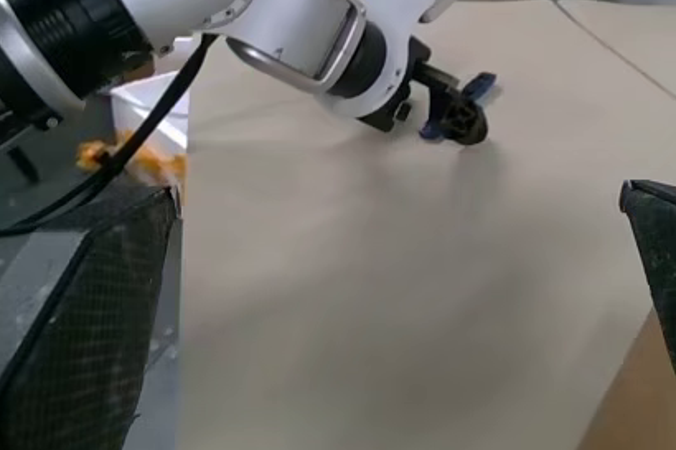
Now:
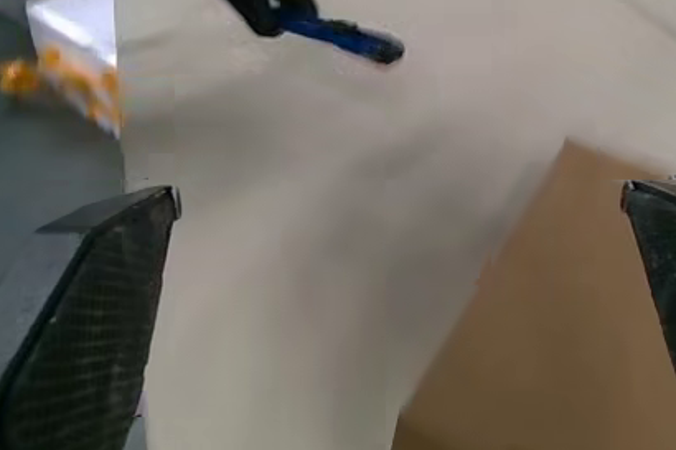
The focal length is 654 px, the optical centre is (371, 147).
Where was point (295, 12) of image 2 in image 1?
moved
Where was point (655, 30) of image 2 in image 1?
out of view
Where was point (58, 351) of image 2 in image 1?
on the gripper
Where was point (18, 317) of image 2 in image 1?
on the gripper
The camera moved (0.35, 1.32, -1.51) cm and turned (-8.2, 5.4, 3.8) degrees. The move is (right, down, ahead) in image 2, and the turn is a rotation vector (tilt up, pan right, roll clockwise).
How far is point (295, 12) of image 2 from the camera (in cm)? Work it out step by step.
Match in image 1: it moved, so can't triangulate
Depth by eye ≈ 35.7 cm
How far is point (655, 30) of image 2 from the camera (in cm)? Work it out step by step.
Match in image 1: out of view, so can't triangulate
Depth by eye ≈ 49.3 cm
